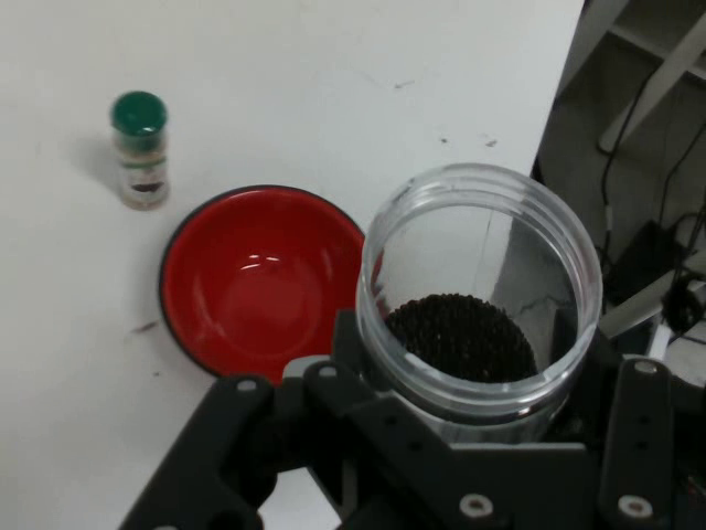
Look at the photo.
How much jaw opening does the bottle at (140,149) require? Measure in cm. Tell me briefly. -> In reality, the bottle at (140,149) is 3.5 cm wide.
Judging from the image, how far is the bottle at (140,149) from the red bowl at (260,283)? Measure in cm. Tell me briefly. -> Straight-line distance, the bottle at (140,149) to the red bowl at (260,283): 13.2 cm.
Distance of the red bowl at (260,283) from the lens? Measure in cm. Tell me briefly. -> The depth of the red bowl at (260,283) is 51.7 cm.
